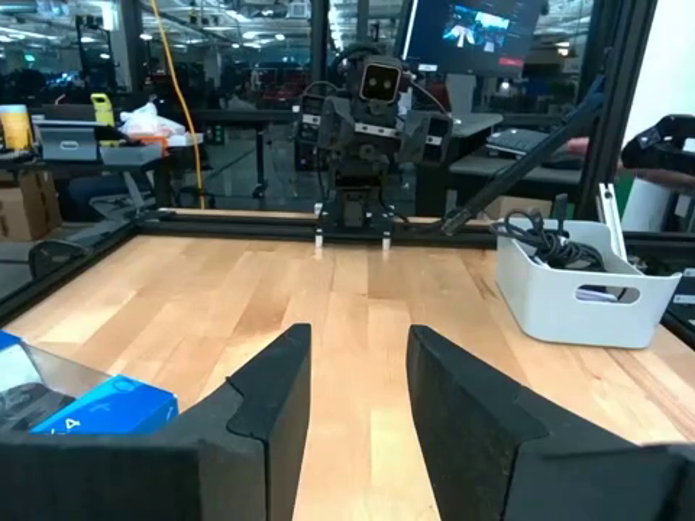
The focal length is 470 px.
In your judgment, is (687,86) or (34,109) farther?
(687,86)

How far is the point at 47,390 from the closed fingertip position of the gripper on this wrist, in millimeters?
311

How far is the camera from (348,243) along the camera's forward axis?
77.3 centimetres

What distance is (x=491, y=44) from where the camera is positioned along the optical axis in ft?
3.81

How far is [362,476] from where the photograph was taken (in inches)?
12.38

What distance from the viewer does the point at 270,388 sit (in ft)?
0.23

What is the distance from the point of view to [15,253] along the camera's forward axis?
298.3 centimetres

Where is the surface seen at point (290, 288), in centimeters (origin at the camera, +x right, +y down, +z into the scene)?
(-7.4, 3.6, 59.9)

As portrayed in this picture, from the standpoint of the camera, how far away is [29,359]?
0.34 m

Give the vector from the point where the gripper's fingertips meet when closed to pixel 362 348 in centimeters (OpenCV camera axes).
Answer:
(1.1, 6.8, 36.1)

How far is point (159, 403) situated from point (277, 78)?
3610 mm

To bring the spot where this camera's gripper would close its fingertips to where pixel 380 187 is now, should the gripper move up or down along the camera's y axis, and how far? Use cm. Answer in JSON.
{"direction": "up", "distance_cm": 13.6}

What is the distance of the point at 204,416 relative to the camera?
2.45 inches

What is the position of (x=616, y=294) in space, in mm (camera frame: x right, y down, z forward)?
(262, 34, 475)

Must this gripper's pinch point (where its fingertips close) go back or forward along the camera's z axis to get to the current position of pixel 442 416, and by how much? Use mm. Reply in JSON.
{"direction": "back", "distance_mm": 27}

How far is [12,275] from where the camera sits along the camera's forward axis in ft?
8.91

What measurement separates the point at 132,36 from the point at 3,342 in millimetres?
3650

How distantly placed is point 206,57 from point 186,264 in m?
3.28

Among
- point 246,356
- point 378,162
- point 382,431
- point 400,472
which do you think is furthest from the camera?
point 378,162

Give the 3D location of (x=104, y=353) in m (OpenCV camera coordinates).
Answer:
(-0.236, 0.091, 0.438)

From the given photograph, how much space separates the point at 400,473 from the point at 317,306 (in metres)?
0.26

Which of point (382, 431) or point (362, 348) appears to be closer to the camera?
point (382, 431)

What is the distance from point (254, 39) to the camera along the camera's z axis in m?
3.46

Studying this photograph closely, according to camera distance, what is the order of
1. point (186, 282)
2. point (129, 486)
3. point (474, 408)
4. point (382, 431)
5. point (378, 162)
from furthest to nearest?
1. point (378, 162)
2. point (186, 282)
3. point (382, 431)
4. point (474, 408)
5. point (129, 486)

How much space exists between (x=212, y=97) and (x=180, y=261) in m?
3.17

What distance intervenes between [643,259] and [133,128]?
2.20 metres

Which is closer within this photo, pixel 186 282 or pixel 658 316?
pixel 658 316
